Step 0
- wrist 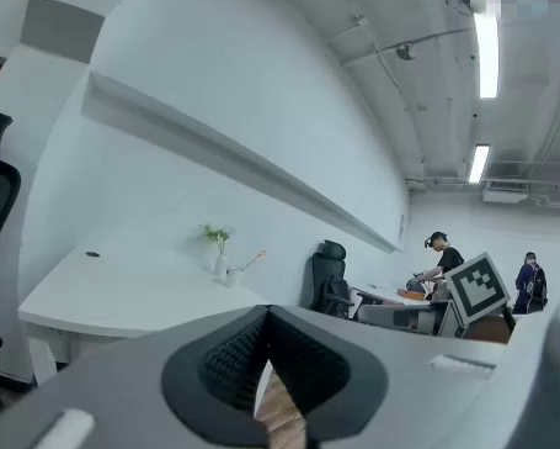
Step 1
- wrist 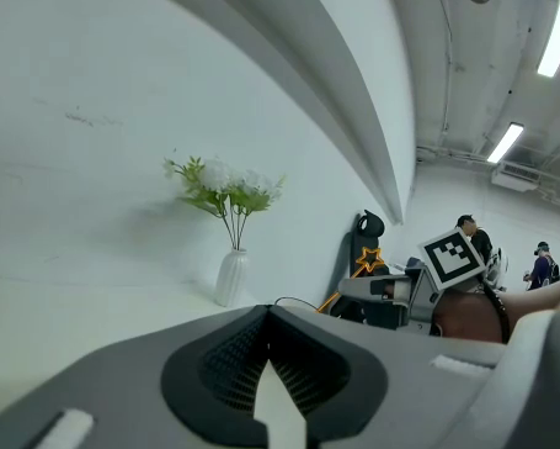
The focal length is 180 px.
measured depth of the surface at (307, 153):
62.9 centimeters
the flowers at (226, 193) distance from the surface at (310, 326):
24.5 centimeters
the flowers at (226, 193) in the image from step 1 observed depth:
28.5 centimeters
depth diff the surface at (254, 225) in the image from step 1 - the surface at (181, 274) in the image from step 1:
14.1 centimeters
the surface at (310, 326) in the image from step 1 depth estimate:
8.6 centimeters
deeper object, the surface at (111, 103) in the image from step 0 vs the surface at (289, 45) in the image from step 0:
the surface at (289, 45) in the image from step 0
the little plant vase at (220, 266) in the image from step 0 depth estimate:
97.2 centimeters
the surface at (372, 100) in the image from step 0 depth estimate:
211.8 centimeters
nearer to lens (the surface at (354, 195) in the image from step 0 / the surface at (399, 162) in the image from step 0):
the surface at (354, 195) in the image from step 0
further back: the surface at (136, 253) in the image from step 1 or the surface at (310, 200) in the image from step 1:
the surface at (310, 200) in the image from step 1
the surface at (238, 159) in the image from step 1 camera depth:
42.1 centimeters
